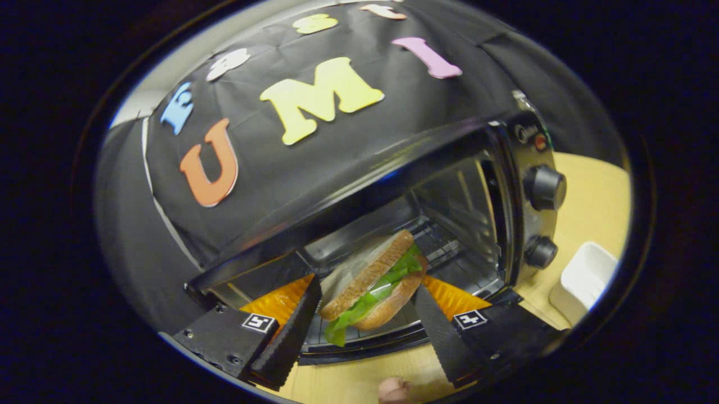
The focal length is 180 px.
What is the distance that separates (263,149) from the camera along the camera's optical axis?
51.3 centimetres

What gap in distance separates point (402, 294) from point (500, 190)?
0.103 metres

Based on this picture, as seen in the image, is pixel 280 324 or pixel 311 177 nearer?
pixel 280 324

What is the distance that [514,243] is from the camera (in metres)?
0.100

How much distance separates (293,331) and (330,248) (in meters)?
0.296

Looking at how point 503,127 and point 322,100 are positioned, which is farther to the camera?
point 322,100

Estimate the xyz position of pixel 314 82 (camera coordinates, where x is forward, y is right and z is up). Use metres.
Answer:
(0.461, -0.156, 0.473)

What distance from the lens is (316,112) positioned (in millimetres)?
492

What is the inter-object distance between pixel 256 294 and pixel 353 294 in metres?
0.145

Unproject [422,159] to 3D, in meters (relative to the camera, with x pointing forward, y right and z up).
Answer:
(0.081, 0.030, 0.026)

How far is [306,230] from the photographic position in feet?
0.298

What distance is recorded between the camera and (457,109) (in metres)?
0.486

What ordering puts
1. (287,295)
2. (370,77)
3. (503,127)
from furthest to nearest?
1. (370,77)
2. (287,295)
3. (503,127)

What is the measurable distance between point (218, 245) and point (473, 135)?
73.5 centimetres

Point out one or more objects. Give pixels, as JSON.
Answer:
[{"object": "open oven", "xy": [449, 224]}]

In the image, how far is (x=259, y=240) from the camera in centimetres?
9.2

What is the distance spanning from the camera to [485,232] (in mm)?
133

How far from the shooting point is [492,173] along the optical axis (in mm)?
91
